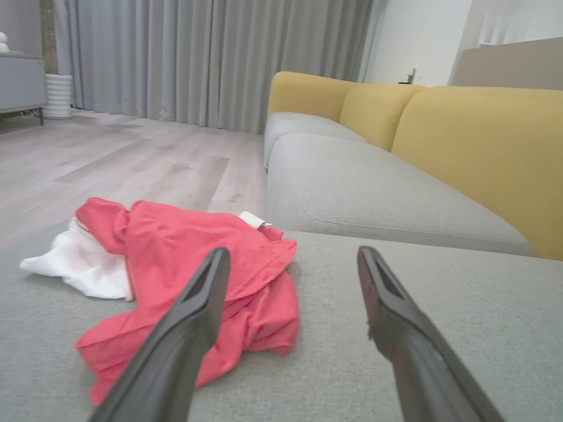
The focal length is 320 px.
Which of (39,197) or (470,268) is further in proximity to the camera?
(39,197)

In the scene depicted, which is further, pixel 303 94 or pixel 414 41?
pixel 303 94

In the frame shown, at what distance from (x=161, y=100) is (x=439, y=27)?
2704 millimetres

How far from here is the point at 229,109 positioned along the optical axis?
11.731ft

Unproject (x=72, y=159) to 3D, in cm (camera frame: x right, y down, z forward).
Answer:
(-117.2, -28.7, 183.9)

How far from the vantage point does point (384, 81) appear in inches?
107.61

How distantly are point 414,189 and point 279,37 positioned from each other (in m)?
3.112

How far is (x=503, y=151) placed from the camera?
2.906ft

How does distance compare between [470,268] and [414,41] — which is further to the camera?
[414,41]

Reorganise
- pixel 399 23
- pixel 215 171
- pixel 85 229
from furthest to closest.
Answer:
pixel 399 23 > pixel 215 171 > pixel 85 229

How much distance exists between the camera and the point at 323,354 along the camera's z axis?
0.234 metres

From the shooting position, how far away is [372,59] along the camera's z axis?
3.088 meters

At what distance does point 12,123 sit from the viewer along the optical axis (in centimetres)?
246.0

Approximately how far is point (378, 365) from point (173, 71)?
372.3 cm

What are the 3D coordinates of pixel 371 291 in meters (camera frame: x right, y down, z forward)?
(0.025, 0.023, 0.087)

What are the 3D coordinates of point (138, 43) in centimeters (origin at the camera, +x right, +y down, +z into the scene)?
(-140.7, -165.6, 329.2)

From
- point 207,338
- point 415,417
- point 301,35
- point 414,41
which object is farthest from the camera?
point 301,35

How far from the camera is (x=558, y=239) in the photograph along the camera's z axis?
0.677m

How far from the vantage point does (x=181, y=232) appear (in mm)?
294

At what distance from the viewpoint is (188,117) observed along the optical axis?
3569 millimetres

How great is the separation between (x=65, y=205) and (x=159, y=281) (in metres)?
1.269

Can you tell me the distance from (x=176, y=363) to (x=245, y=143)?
3035mm

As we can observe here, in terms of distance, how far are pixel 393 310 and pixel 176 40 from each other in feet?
12.524
